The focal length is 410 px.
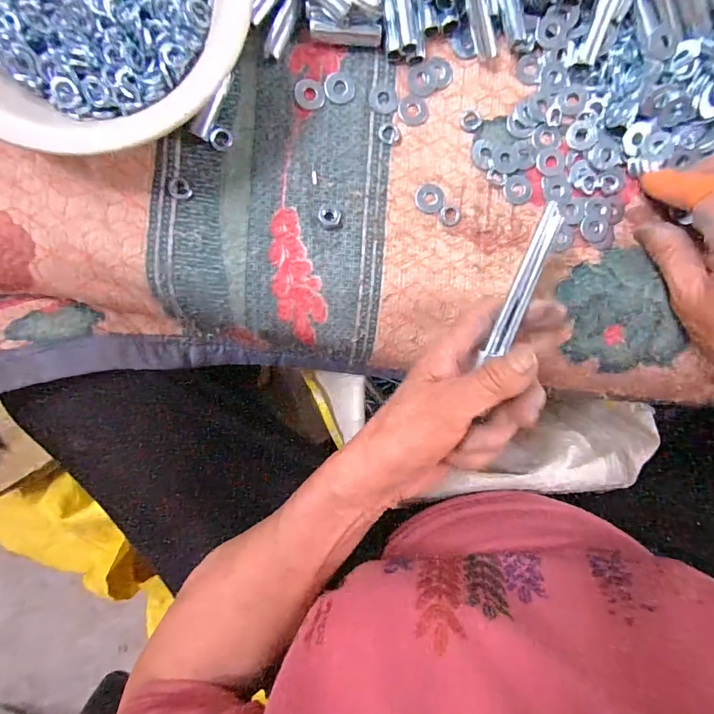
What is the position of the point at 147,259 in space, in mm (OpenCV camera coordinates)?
(-120, -56, 236)

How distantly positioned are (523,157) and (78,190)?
0.883 ft

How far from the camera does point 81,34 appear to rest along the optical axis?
21.0cm

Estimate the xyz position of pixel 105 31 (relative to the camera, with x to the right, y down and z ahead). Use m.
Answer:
(-0.128, -0.165, 0.209)

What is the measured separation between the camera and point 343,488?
238mm

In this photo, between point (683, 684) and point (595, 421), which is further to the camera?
point (595, 421)

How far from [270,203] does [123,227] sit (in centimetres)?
8.4

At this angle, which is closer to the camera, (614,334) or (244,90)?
(244,90)

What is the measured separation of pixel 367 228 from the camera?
0.857 feet

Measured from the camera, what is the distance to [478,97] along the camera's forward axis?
26.4 centimetres

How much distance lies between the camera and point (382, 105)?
259 millimetres

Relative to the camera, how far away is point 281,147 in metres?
0.25

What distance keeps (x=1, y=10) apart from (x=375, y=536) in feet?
1.29

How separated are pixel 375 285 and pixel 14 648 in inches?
40.87

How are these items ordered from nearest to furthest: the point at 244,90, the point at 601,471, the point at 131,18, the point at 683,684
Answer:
the point at 683,684, the point at 131,18, the point at 244,90, the point at 601,471

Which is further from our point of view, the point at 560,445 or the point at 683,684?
the point at 560,445

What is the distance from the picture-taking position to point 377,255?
0.26 metres

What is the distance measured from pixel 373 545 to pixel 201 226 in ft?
0.87

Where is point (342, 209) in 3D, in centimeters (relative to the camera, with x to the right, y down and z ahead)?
(-0.9, -9.3, 25.9)

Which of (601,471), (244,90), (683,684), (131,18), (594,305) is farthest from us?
(601,471)

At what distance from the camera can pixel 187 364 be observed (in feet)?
1.01

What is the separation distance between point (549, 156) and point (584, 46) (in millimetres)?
66

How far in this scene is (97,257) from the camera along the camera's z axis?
0.23 metres
